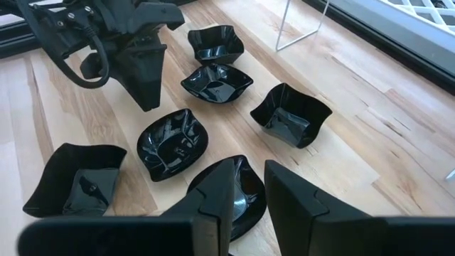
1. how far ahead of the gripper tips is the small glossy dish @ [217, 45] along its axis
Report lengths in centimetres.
Estimated 34.1 cm.
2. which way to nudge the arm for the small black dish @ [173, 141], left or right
Hmm, left.
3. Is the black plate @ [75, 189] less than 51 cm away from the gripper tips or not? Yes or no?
Yes.
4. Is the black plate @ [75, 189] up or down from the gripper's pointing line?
In the gripper's own frame, pointing straight at the black plate @ [75, 189] requires the gripper to move down.
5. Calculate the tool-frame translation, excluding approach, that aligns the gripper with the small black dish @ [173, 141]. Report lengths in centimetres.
Shift 8.1 cm to the left and 6.3 cm down.
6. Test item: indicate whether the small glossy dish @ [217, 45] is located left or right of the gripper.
My answer: left.
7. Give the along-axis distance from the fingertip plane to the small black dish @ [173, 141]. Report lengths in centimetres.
Approx. 17.5 cm.
